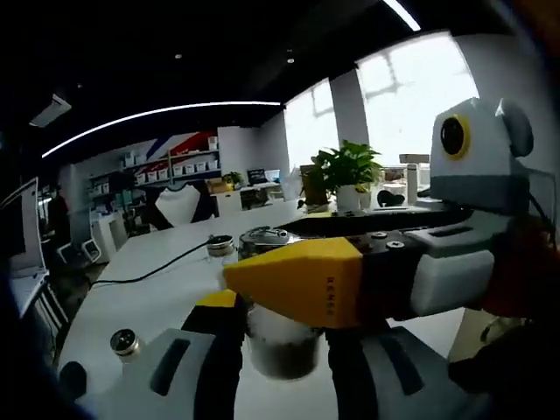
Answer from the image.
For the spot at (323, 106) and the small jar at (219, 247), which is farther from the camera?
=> That's the spot at (323, 106).
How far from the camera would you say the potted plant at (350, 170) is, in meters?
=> I'd say 0.861 meters.
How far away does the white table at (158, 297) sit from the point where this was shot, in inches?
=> Around 12.6 inches.
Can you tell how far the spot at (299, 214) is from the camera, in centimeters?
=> I'd estimate 95.9 centimeters.
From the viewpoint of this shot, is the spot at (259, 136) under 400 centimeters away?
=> no
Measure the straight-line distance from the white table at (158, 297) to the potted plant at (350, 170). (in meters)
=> Roughly 0.913 meters.
